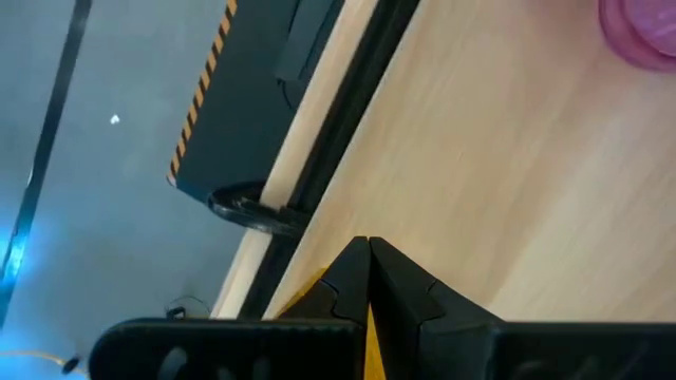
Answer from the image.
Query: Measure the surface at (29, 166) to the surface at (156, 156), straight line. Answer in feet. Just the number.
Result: 2.1
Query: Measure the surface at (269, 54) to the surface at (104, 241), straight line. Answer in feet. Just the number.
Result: 3.3
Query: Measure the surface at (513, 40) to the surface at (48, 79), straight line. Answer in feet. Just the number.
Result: 5.7
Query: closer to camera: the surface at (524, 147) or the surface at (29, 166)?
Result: surface at (524, 147)
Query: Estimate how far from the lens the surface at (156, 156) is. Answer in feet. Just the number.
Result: 4.2
